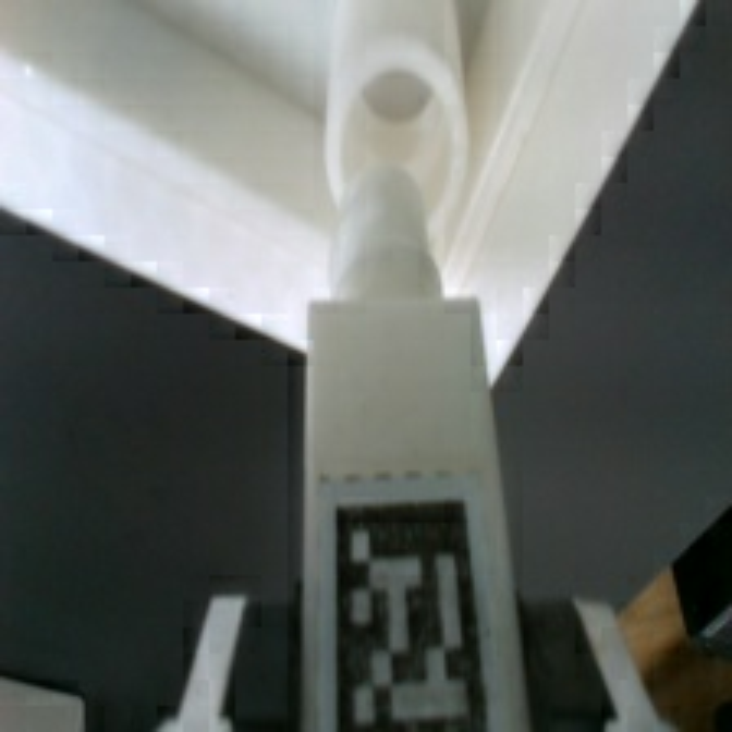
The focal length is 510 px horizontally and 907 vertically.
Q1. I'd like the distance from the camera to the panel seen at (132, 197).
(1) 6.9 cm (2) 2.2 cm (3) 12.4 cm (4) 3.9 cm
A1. 3

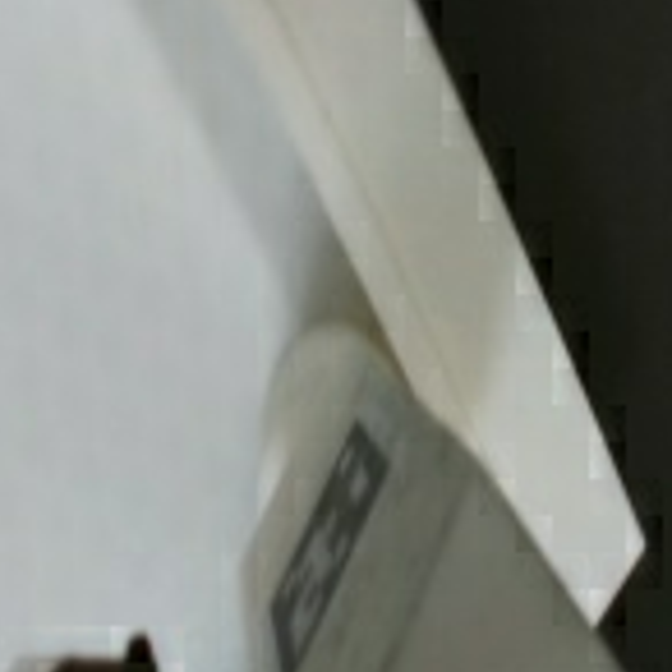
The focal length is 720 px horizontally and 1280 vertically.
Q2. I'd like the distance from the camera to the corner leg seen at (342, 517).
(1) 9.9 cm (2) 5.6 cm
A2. 1

